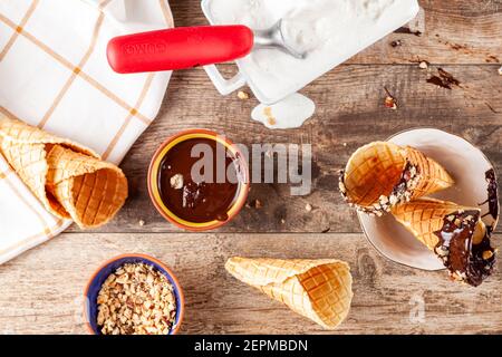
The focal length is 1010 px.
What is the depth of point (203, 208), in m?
1.04
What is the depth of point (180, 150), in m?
1.04
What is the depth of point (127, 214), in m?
1.06
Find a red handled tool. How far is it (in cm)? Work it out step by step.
Location: (192, 47)
Edge pixels: (107, 56), (303, 54)
Apparent span = sqrt((303 - 107)^2 + (56 - 54)^2) = 196 px
Actual span: about 19.0 cm
Depth = focal length * actual span / apparent span = 1010 * 19.0 / 196 = 97.9 cm
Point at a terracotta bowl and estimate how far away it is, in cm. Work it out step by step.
Location: (157, 192)
Edge pixels: (148, 171), (248, 189)
Apparent span = sqrt((248 - 148)^2 + (189 - 171)^2) = 102 px
Actual span: about 10.3 cm
Depth = focal length * actual span / apparent span = 1010 * 10.3 / 102 = 102.0 cm
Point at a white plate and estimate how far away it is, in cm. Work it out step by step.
Location: (460, 193)
Edge pixels: (389, 258), (467, 142)
Apparent span = sqrt((467 - 389)^2 + (258 - 142)^2) = 140 px
Actual span: about 13.9 cm
Depth = focal length * actual span / apparent span = 1010 * 13.9 / 140 = 100.3 cm
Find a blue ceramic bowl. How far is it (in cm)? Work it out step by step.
Location: (112, 269)
Edge pixels: (84, 292), (179, 283)
Apparent span = sqrt((179 - 84)^2 + (292 - 283)^2) = 95 px
Actual span: about 9.7 cm
Depth = focal length * actual span / apparent span = 1010 * 9.7 / 95 = 103.1 cm
